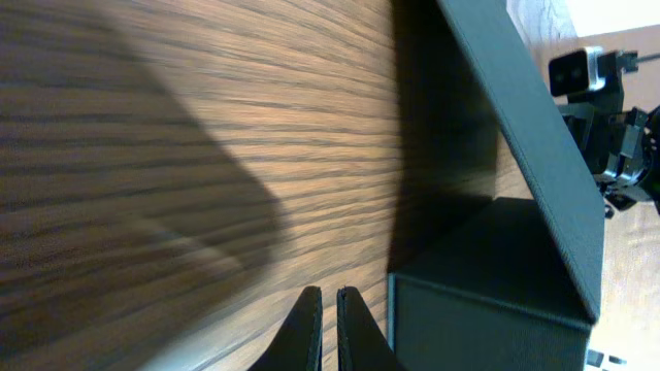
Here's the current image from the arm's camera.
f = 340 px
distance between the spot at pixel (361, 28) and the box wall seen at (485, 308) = 13.1 centimetres
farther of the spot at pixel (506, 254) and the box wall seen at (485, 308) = the spot at pixel (506, 254)
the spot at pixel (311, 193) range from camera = 12.4 centimetres
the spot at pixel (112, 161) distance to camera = 7.3 centimetres
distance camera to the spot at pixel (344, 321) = 7.1 centimetres
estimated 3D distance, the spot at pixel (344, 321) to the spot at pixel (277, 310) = 5.1 centimetres
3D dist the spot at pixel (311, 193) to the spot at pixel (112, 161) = 6.6 centimetres
